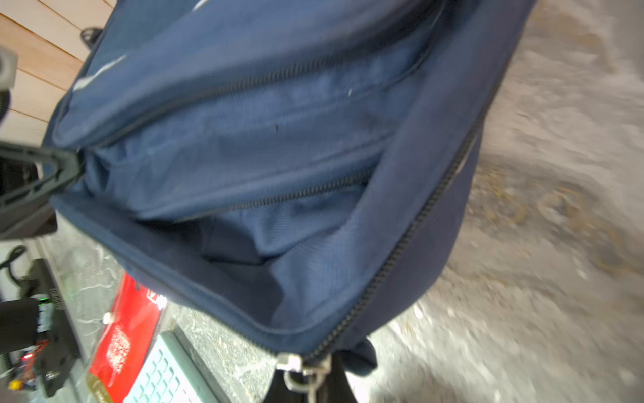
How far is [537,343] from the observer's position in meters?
0.127

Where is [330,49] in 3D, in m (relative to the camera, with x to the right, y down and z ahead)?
(0.008, -0.048, 0.078)

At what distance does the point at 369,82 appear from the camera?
84 mm

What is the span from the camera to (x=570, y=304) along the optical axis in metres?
0.125

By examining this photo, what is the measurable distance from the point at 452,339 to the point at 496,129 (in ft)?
0.437

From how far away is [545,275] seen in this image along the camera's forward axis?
131mm

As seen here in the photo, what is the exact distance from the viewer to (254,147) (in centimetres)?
9.4

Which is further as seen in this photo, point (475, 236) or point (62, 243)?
point (62, 243)

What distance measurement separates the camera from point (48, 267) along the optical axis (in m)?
0.373

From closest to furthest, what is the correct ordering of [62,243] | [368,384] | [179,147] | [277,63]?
1. [277,63]
2. [179,147]
3. [368,384]
4. [62,243]

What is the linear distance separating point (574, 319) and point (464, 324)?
0.171 feet

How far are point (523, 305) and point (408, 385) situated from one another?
84 millimetres

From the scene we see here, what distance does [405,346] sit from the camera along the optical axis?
15.2 cm

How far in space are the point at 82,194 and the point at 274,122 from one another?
12.7 centimetres

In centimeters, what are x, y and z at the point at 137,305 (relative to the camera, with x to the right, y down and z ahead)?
(-19.6, 11.7, 26.0)

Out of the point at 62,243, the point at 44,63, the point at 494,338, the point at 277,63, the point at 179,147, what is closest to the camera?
the point at 277,63

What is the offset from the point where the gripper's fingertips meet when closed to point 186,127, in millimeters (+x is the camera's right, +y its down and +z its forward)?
(-57, -82, 14)

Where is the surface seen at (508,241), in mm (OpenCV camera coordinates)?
(126, 26, 140)

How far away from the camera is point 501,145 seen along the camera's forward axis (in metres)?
0.150

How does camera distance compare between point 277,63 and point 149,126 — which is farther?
point 149,126

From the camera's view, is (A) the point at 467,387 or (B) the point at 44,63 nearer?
(A) the point at 467,387

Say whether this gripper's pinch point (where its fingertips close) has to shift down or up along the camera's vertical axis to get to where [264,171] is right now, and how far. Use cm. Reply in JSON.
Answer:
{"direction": "up", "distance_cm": 6.0}

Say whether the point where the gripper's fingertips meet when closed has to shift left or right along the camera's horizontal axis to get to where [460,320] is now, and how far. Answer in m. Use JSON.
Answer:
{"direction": "right", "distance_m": 0.098}

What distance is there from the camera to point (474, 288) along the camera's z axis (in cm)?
14.3

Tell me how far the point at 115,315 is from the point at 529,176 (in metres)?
0.421

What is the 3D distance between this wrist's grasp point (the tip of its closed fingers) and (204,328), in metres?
0.178

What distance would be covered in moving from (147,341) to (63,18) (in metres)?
0.573
